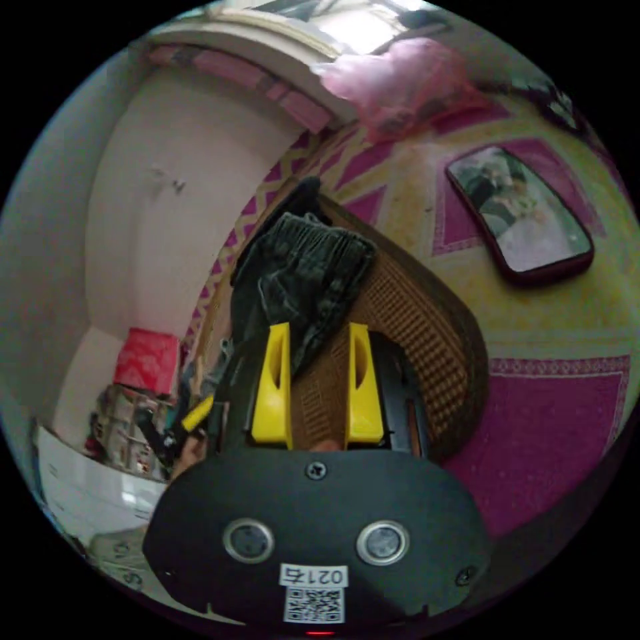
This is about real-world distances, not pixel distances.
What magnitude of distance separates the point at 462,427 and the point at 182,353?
387.5 centimetres

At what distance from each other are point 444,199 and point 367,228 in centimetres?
13.9

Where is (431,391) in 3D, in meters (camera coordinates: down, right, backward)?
(0.055, 0.093, -0.140)

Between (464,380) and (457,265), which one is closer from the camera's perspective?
(464,380)

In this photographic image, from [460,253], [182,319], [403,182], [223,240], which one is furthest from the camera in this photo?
[182,319]

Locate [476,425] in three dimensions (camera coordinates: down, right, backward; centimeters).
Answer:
(7.9, 12.2, -10.7)

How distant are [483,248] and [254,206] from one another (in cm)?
226.3

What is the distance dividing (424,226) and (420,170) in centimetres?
16.1

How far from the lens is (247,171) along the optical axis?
5.002 feet

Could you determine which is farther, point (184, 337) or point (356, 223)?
point (184, 337)

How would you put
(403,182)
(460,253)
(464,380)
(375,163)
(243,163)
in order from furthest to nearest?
(243,163) > (375,163) > (403,182) > (460,253) > (464,380)

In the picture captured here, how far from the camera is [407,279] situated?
19.6 cm

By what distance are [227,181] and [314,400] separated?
2339 millimetres

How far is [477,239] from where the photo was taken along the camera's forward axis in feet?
0.508

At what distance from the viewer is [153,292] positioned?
2.196 metres

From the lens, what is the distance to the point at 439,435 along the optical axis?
0.399 ft

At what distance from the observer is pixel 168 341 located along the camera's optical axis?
107.53 inches

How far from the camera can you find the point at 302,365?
0.251m

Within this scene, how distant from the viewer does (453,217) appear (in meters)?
0.186

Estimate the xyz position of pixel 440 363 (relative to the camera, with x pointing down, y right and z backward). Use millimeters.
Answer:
(32, 102, -142)

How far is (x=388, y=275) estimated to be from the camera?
0.718ft

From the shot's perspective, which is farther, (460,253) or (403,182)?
(403,182)

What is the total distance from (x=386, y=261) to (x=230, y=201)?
88.76 inches
